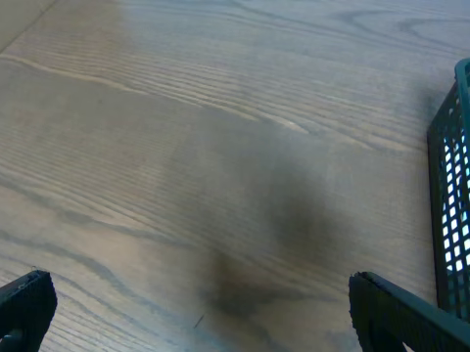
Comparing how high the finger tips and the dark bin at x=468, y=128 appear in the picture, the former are lower.
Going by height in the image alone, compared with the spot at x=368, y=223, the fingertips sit lower.
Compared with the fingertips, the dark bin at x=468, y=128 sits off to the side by 23.8 cm right.
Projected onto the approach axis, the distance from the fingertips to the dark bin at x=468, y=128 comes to 19.8 cm.
